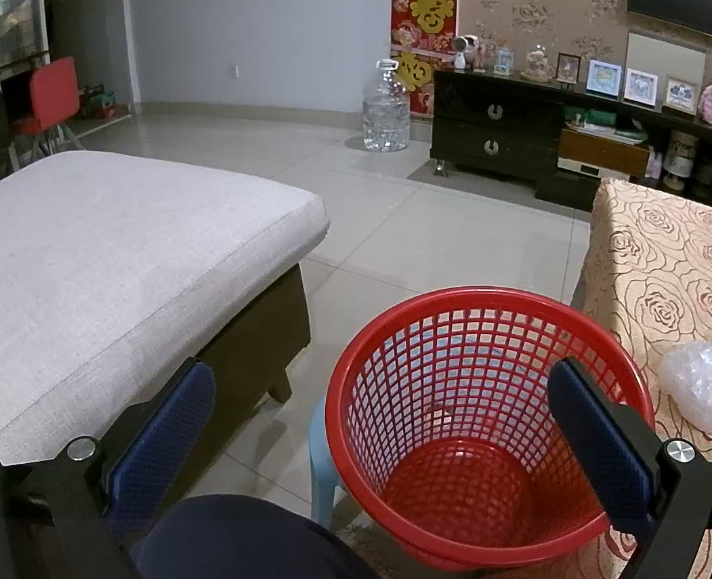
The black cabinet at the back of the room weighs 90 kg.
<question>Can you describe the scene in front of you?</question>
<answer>You are in a tiled living room, with a pale cushioned seat on the left and a table covered in a rose-patterned cloth on the right. An open plastic basket sits between your gripper's fingers. Further back, a low black cabinet holds framed pictures and ornaments, next to a big clear bottle on the floor.</answer>
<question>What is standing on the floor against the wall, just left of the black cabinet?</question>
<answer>It is a large clear plastic water bottle.</answer>
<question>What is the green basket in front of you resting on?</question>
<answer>The basket is red, not green, and it seems to be resting on something light blue with a leg, like a stool.</answer>
<question>Please tell me the depth of the dark TV cabinet seen at <549, 137> as seen from the camera. Use mm.</question>
<answer>1329 millimetres</answer>
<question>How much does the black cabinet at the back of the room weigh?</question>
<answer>90 kg</answer>
